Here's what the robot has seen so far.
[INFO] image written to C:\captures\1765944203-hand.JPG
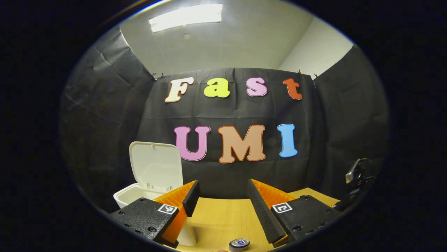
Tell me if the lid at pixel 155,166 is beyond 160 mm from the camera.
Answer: yes
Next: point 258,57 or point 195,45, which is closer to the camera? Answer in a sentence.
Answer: Point 195,45 is nearer.
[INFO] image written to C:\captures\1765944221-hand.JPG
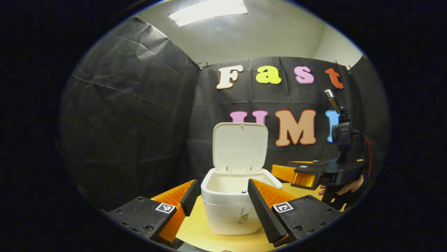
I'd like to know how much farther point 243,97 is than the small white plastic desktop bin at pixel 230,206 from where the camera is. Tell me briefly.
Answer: 726 mm, approximately.
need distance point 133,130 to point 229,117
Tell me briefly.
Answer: 761 mm
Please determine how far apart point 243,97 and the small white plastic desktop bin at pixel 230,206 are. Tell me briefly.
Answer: Around 909 mm.
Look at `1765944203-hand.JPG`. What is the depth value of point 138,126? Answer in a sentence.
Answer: Point 138,126 sits about 829 mm away.
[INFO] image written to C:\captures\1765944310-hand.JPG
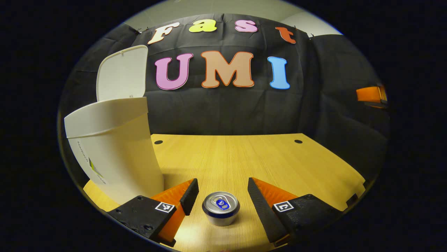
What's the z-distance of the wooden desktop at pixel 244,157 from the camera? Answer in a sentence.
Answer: I'd estimate 450 mm.
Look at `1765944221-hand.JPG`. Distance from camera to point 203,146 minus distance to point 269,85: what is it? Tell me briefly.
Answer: Around 146 mm deeper.
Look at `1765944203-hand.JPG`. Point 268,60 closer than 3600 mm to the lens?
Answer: yes
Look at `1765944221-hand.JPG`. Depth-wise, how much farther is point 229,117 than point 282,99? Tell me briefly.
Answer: Around 193 mm, I think.
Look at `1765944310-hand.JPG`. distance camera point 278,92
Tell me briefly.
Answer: 671 mm or so.
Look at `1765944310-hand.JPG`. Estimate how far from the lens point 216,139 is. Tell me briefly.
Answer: Roughly 661 mm from the viewpoint.
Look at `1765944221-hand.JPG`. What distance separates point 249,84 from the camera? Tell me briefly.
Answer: Around 921 mm.
